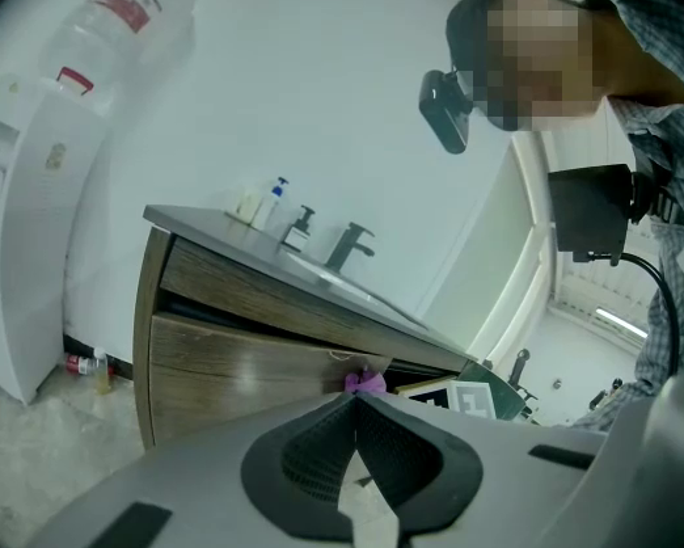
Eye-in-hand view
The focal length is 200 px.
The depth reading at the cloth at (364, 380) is 307 millimeters.
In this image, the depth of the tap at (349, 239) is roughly 691 millimeters.
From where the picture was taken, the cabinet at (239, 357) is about 204 millimeters away.
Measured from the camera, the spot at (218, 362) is 193 millimeters away.
